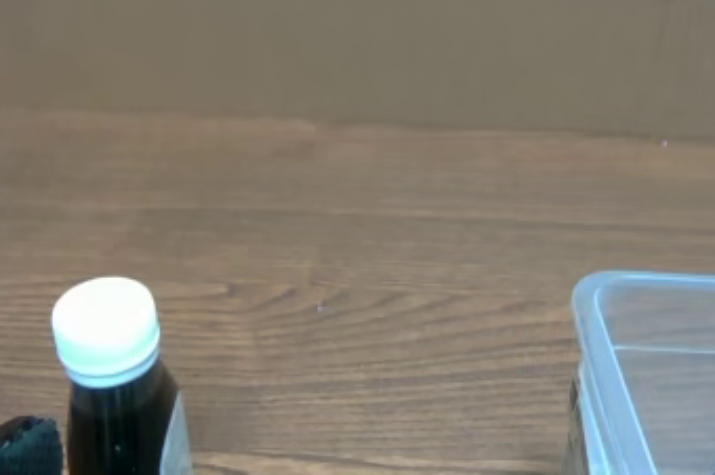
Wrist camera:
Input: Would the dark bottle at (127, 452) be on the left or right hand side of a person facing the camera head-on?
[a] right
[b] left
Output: [a]
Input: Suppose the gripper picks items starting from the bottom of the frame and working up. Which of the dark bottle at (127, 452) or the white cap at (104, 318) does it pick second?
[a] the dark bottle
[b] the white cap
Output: [b]
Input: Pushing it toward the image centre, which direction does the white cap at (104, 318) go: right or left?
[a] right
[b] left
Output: [a]
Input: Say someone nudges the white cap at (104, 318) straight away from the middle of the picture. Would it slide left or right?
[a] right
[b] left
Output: [b]
